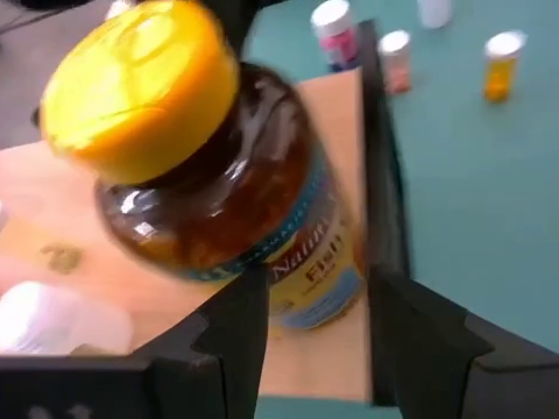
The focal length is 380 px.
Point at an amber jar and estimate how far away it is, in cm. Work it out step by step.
Position in the image: (218, 199)
Endpoints: (115, 239), (305, 112)
Apparent span = sqrt((305 - 115)^2 + (239 - 112)^2) = 229 px
Physical span: about 6.0 cm
Depth = focal length * physical span / apparent span = 380 * 6.0 / 229 = 10.0 cm
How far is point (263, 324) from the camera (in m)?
0.09
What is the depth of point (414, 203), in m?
0.35
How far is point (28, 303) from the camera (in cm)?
16.4
